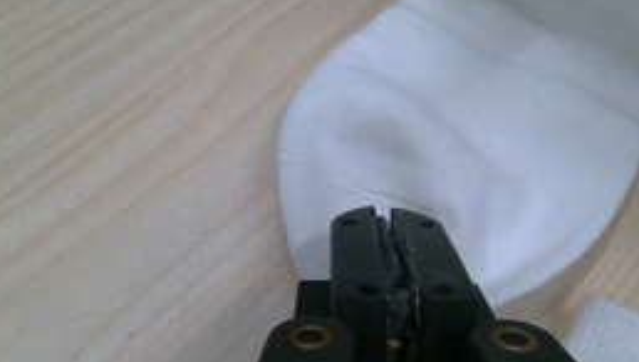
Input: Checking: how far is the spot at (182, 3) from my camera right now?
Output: It's 6.6 in away.
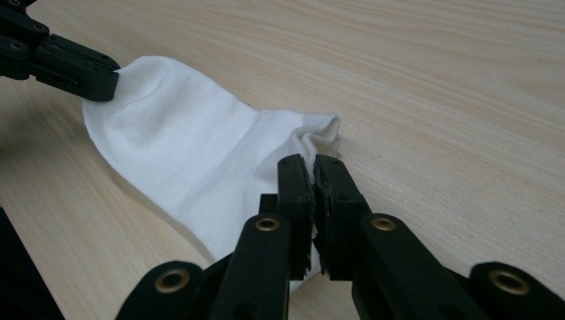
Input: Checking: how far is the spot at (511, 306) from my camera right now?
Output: It's 2.0 in away.
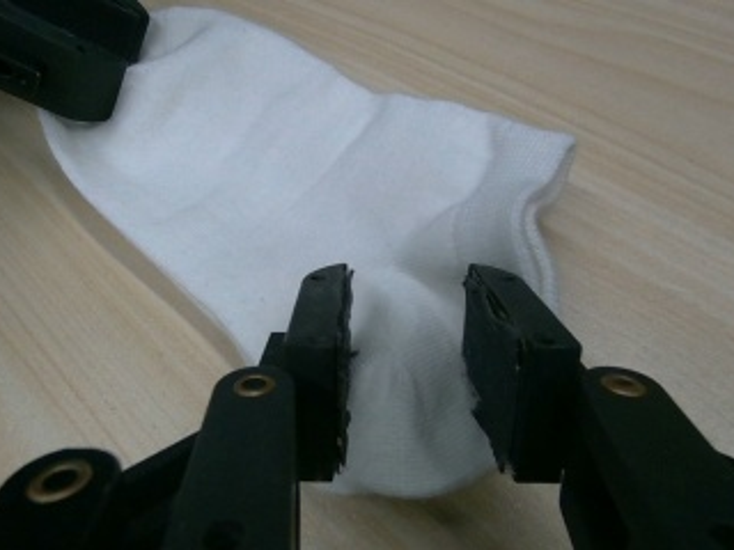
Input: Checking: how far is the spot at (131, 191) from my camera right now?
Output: It's 5.5 in away.
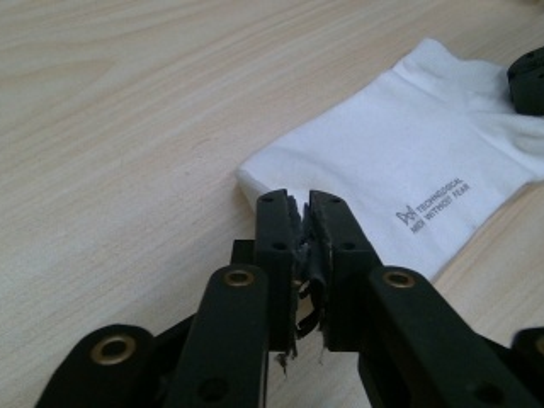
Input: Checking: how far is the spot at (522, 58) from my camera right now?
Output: It's 7.5 in away.
